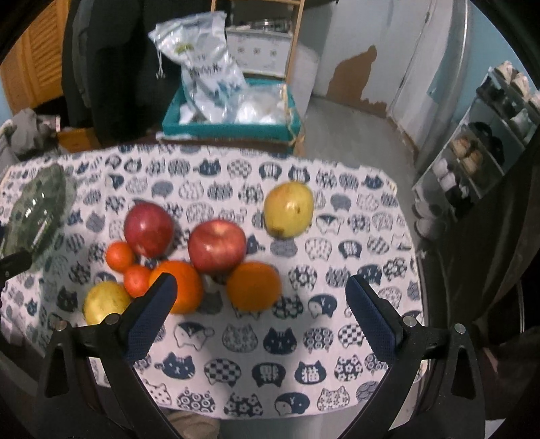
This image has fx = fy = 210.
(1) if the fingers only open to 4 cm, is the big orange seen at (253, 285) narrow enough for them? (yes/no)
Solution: no
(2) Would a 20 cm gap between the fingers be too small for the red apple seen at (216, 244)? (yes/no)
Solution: no
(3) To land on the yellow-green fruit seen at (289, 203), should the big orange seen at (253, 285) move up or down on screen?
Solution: up
